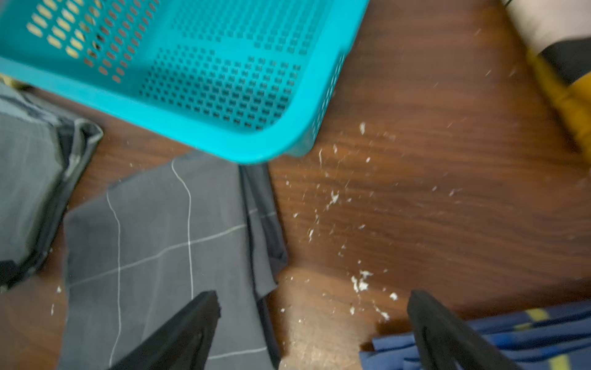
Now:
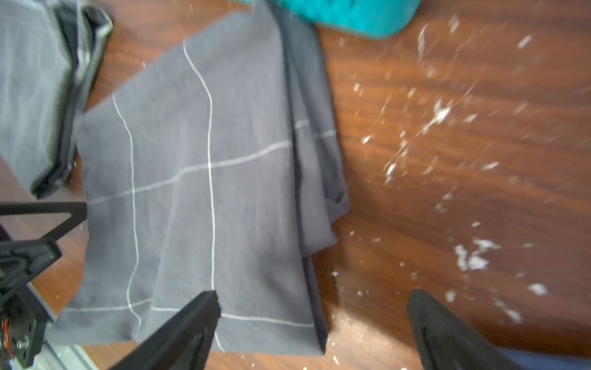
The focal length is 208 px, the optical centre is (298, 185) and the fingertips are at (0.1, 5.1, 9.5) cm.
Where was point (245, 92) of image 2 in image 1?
[215, 190]
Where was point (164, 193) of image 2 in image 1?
[149, 268]
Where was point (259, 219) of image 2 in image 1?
[227, 278]
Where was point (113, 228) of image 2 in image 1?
[94, 305]
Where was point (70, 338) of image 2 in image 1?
out of view
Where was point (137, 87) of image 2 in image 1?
[130, 187]
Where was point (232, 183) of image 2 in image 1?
[206, 254]
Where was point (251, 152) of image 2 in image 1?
[220, 231]
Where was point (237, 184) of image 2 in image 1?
[210, 254]
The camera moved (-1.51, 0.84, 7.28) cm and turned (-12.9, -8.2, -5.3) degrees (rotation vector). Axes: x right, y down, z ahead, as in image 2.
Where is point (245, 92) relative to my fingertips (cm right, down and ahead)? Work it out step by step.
Same point in image 1: (215, 190)
Lens distortion: small, but non-square pixels can throw off triangulation
Depth ≈ 13.7 cm
Right of the camera ≈ -3.5 cm
Down from the camera ≈ -5.7 cm
Offset = (right, down, depth) - fingertips = (-3.5, -5.7, 13.7) - (0.1, 5.1, 9.5) = (-3.6, -10.8, 4.2) cm
Would the fingertips close on that exact spot? no
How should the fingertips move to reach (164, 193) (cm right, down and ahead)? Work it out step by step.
Same point in image 1: (149, 268)
Lens distortion: small
With the camera's turn undone = (149, 268) rotated by (12.9, 8.2, 5.3) degrees = (192, 202)
Shift in x = 192 - 164 = 28 px
Pixels from centre = 192 - 298 = -106 px
Depth = (focal length × move right - pixels from centre × move ahead) / shift = (208 × (-1.51) - (-106) × 7.28) / 28 = (-314.08 - (-771.68)) / 28 = 457.6 / 28 = 16.3 cm
Right of the camera = (x - centre x) × depth / focal length = (164 - 298) × 16.3 / 208 = -10.5 cm
Down from the camera = (y - centre y) × depth / focal length = (193 - 185) × 16.3 / 208 = 0.6 cm
Offset = (right, down, depth) - fingertips = (-10.5, 0.6, 16.3) - (0.1, 5.1, 9.5) = (-10.6, -4.5, 6.8) cm
Would the fingertips close on that exact spot? no
